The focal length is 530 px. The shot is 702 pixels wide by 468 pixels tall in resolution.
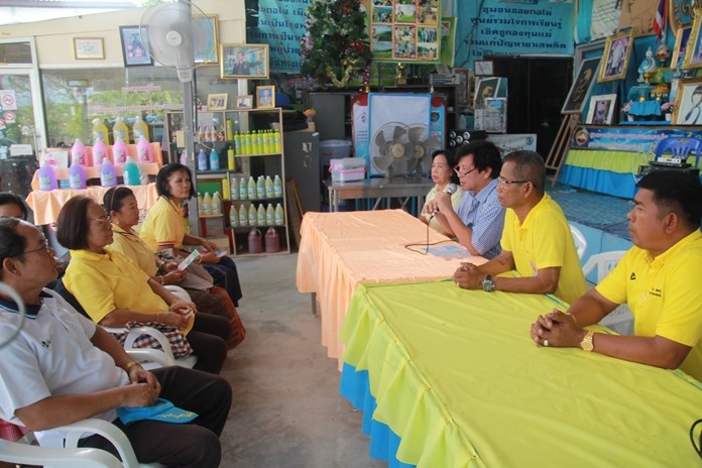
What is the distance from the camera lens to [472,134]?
6297 mm

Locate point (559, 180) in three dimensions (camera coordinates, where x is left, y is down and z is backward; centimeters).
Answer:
(-280, -72, -714)

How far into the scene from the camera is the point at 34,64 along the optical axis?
527 centimetres

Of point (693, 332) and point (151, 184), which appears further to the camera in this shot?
point (151, 184)

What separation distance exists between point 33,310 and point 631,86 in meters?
6.86

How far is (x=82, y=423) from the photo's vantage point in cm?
146

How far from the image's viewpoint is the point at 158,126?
18.2 feet

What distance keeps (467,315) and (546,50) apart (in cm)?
681

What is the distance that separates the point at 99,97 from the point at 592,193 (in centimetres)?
568

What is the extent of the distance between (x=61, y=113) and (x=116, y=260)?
3.99 metres

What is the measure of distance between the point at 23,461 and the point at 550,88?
307 inches

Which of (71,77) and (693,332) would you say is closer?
(693,332)

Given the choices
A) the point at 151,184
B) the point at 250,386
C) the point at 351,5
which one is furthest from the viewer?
the point at 351,5

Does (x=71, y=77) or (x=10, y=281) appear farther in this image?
(x=71, y=77)

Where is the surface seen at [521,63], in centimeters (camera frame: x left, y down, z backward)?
(-239, -239, -743)

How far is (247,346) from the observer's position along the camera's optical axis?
333 cm

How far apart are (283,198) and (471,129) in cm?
297

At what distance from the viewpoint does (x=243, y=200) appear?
5492mm

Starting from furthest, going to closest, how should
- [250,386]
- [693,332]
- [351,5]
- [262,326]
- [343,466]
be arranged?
[351,5] → [262,326] → [250,386] → [343,466] → [693,332]

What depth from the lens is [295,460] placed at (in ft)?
7.22

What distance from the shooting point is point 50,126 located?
17.9 feet

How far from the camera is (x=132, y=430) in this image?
62.5 inches

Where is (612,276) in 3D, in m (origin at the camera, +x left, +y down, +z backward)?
(-0.83, 0.14, -1.68)
